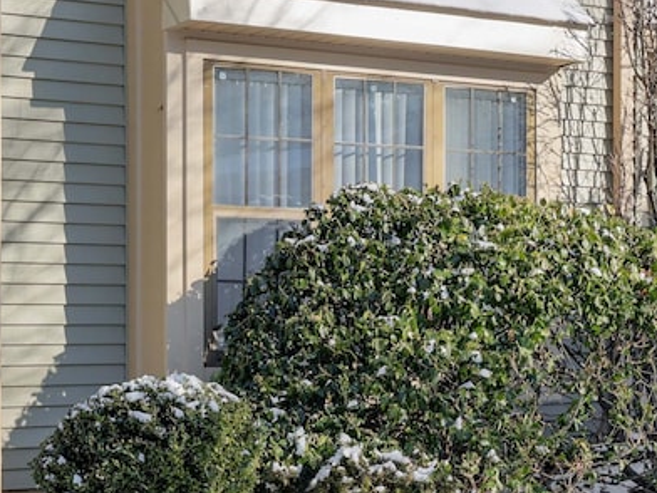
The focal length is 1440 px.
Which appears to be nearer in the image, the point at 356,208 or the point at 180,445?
the point at 180,445

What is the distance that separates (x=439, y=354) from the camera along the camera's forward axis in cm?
555

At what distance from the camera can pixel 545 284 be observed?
19.0 feet

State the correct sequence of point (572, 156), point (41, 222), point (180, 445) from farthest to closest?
1. point (572, 156)
2. point (41, 222)
3. point (180, 445)

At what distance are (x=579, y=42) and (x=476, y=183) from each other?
115cm

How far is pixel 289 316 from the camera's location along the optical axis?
5764mm

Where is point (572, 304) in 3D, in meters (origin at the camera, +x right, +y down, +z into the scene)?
(0.98, 0.23, 5.81)

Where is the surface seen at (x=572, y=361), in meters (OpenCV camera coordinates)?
(1.00, 0.47, 5.93)

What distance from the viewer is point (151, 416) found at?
4.63 m

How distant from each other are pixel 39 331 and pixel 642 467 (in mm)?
2811

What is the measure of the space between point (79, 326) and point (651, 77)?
3764 millimetres

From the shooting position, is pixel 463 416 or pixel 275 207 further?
pixel 275 207

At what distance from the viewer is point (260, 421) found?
542 cm

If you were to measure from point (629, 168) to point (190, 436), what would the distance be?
4.68 meters

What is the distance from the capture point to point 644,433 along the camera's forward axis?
5.95 meters

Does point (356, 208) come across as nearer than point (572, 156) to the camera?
Yes

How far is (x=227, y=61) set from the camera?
6927 millimetres

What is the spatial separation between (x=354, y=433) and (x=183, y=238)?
1.66m

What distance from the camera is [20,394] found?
6654 millimetres

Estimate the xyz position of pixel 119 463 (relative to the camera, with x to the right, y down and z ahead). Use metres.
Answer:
(-0.66, 0.69, 4.55)

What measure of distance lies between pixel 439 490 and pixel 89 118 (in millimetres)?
2632

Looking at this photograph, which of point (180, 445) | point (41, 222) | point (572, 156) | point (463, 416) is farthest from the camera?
point (572, 156)

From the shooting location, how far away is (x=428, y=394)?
552cm
